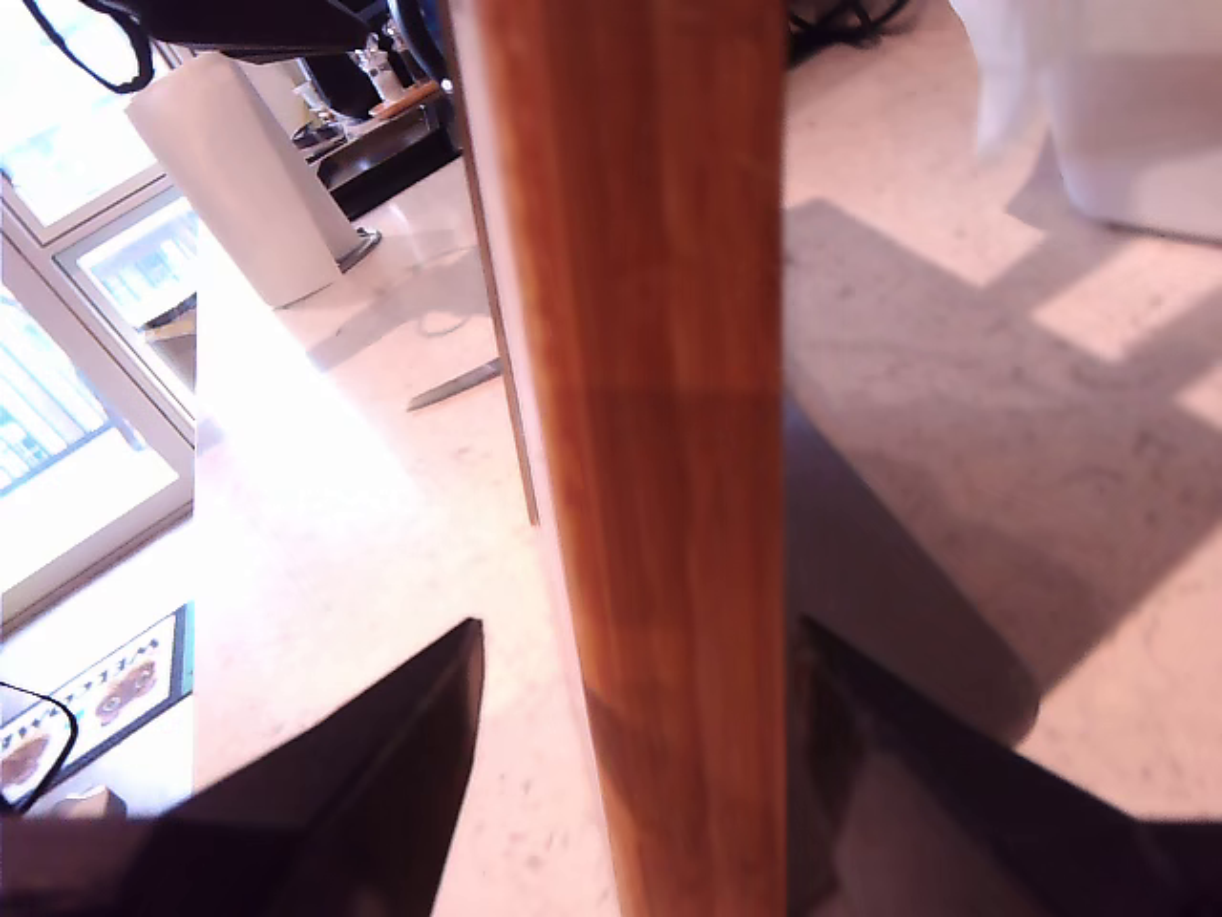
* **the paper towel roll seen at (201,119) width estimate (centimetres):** 10.9
